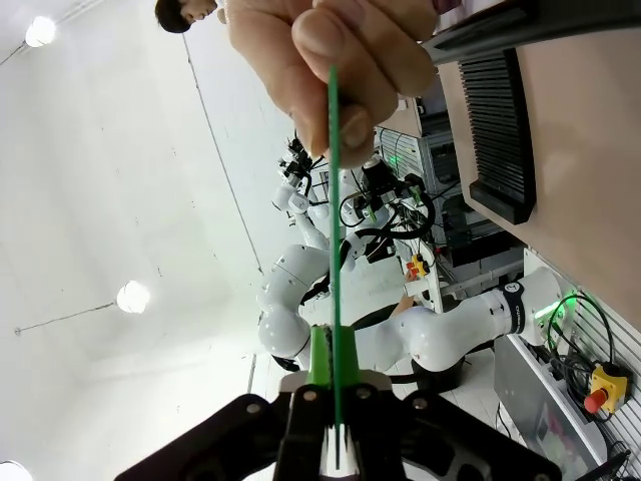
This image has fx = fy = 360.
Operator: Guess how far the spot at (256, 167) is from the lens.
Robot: 502.1 cm
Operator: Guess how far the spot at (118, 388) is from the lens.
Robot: 414.0 cm
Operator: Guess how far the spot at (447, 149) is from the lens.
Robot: 189.6 cm
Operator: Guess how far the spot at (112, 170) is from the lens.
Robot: 459.5 cm
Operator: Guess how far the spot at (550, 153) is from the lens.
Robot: 44.8 cm
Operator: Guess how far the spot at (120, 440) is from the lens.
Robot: 325.0 cm
